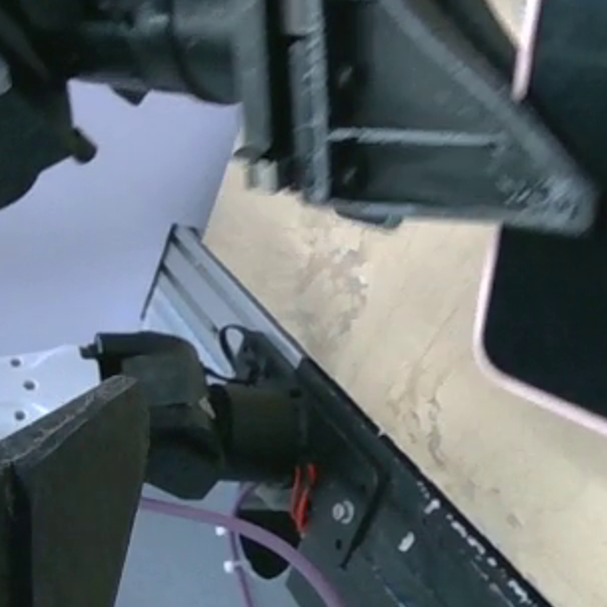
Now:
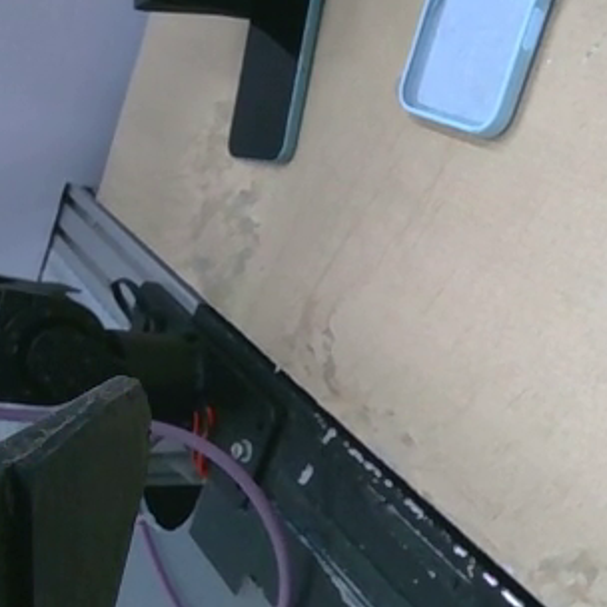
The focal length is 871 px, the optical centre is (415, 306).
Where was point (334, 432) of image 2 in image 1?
[437, 503]
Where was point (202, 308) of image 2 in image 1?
[305, 362]
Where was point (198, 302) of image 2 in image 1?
[301, 356]
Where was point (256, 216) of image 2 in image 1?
[364, 277]
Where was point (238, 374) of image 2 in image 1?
[341, 434]
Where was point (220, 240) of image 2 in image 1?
[326, 297]
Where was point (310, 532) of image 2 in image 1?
[409, 600]
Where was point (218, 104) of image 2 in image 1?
hidden
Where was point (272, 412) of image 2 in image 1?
[374, 476]
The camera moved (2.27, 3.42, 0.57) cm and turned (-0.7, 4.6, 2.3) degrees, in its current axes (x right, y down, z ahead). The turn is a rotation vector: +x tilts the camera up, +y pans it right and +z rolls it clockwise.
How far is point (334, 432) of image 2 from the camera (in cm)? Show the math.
Same point in image 1: (437, 503)
Lens distortion: small
With the camera's turn undone = (437, 503) rotated by (0.7, -4.6, -2.3) degrees = (375, 492)
Shift in y = 492 - 432 = 60 px
Pixels from centre = 492 - 306 = 186 px
Depth = (focal length * move down - pixels from centre * move ahead) / shift = (871 * 3.42 - 186 * 0.57) / 60 = (2978.82 - 106.02) / 60 = 2872.8 / 60 = 47.9 cm
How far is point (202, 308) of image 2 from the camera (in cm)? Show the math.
Same point in image 1: (305, 362)
Lens distortion: small
With the camera's turn undone = (305, 362) rotated by (0.7, -4.6, -2.3) degrees = (235, 358)
Shift in y = 358 - 308 = 50 px
Pixels from centre = 358 - 306 = 52 px
Depth = (focal length * move down - pixels from centre * move ahead) / shift = (871 * 3.42 - 52 * 0.57) / 50 = (2978.82 - 29.64) / 50 = 2949.18 / 50 = 59.0 cm
